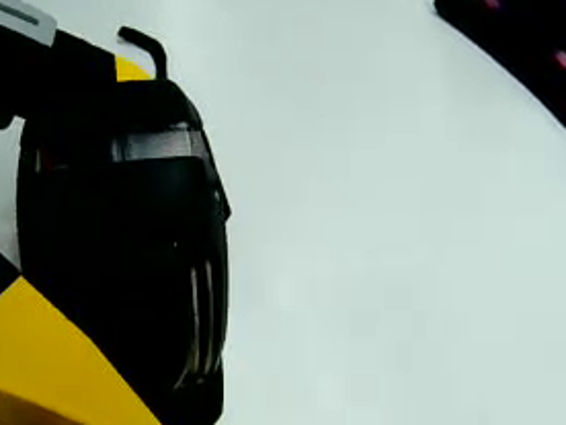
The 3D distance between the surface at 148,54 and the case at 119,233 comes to 0.22 meters.
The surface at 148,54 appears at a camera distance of 0.27 meters.
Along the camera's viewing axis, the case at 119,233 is 0.08 meters out.
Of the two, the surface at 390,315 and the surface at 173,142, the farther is the surface at 390,315.
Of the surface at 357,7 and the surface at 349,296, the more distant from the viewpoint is the surface at 357,7.
